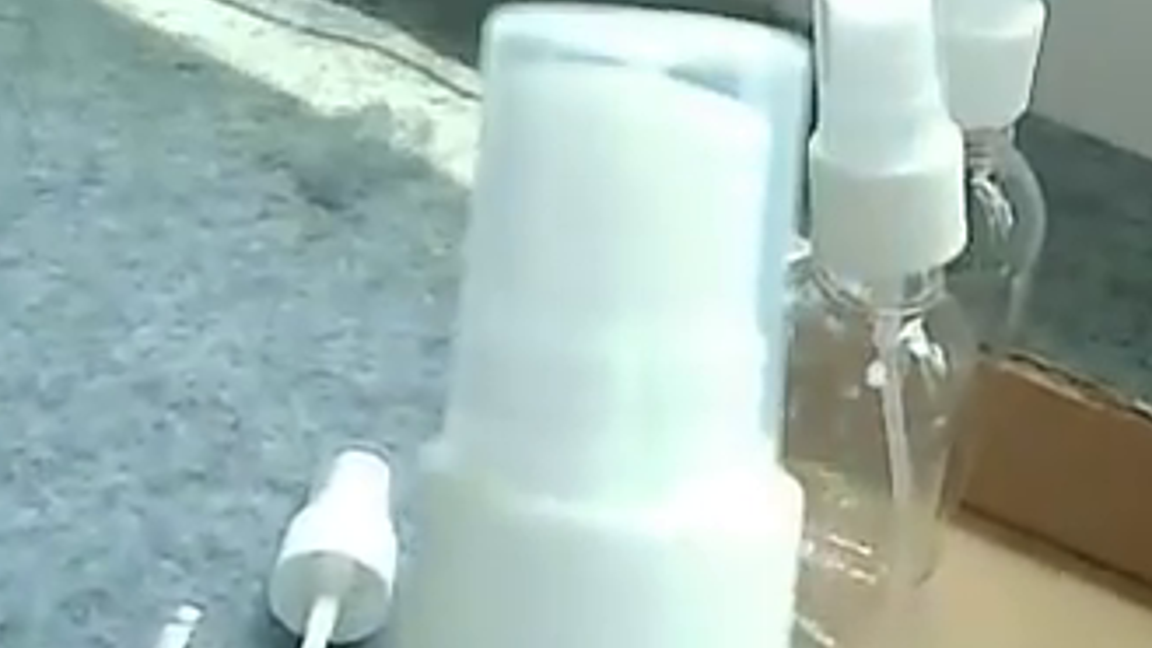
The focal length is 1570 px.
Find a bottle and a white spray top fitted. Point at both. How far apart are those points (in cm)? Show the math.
Bottle: at (880, 334), depth ≈ 23.5 cm
White spray top fitted: at (593, 635), depth ≈ 9.4 cm
Offset across the image ≈ 4.8 cm
Depth offset = 23.5 − 9.4 = 14.1 cm
Straight-line distance = √(offset across the image² + depth offset²) = √(4.8² + 14.1²) = 14.9 cm
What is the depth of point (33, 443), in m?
0.33
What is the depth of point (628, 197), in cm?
8.8
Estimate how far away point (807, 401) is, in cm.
24.6
